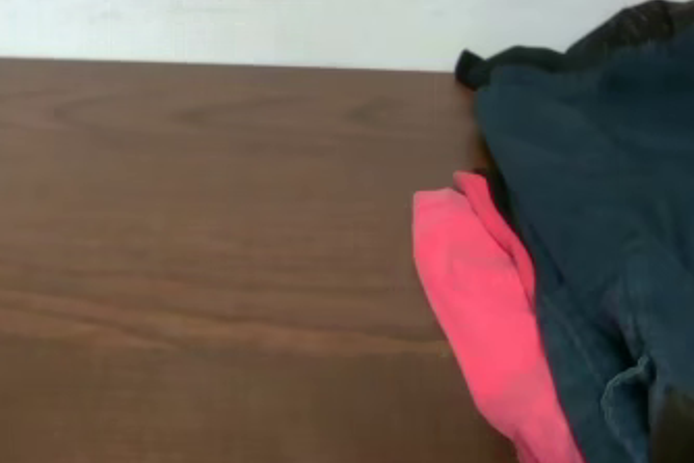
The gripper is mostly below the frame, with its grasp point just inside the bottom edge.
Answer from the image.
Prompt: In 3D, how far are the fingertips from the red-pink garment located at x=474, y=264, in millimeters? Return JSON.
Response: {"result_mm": 289}

